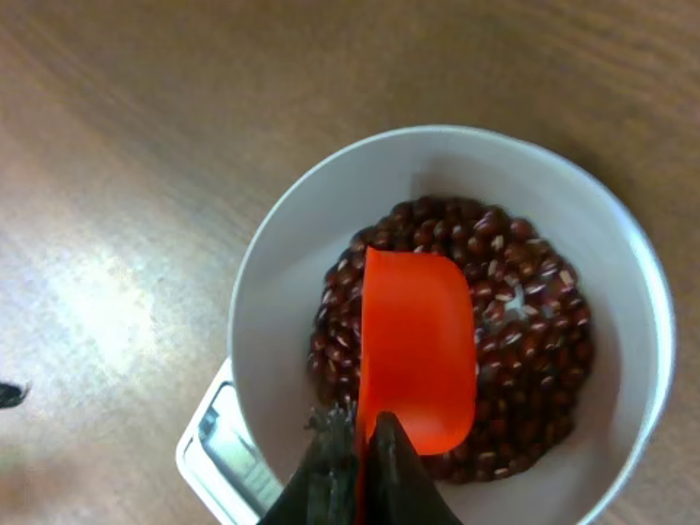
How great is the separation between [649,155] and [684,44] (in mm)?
46

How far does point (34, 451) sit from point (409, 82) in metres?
0.321

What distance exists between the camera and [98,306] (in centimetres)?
29.7

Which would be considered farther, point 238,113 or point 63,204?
point 63,204

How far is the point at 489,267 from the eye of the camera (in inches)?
6.28

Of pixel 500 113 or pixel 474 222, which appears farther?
pixel 500 113

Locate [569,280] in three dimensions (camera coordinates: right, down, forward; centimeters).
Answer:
(7.2, 0.6, 15.2)

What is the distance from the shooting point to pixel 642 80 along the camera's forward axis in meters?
0.186

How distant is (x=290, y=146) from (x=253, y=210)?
4.0cm

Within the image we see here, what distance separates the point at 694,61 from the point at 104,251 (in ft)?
1.053

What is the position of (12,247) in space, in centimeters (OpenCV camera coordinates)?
(-23.5, -1.1, 33.7)

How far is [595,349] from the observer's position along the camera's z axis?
0.491ft

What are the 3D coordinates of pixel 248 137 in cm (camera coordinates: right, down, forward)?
(-5.6, -6.9, 26.3)

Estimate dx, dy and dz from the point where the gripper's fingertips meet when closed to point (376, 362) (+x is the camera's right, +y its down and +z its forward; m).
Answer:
(0.002, -0.012, 0.011)

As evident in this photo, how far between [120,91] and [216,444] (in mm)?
228

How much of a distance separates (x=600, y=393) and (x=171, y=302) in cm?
22.2

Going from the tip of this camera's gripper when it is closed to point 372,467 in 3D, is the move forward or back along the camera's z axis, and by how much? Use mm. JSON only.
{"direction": "back", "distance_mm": 21}

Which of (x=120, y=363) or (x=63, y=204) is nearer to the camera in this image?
(x=120, y=363)

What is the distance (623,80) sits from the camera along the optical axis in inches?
7.42

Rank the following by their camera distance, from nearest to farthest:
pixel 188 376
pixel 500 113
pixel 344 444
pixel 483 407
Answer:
1. pixel 344 444
2. pixel 483 407
3. pixel 500 113
4. pixel 188 376

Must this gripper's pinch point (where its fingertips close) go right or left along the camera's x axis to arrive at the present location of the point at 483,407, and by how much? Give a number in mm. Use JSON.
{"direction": "right", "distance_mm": 41}

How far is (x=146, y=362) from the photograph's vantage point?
27.7 cm

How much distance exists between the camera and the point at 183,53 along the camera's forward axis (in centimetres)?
28.9

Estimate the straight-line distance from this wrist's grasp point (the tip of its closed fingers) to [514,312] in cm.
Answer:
8.2

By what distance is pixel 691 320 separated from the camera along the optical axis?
171 millimetres

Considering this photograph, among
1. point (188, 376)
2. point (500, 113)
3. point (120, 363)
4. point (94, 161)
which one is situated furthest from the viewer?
point (94, 161)

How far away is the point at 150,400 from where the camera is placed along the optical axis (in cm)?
27.3
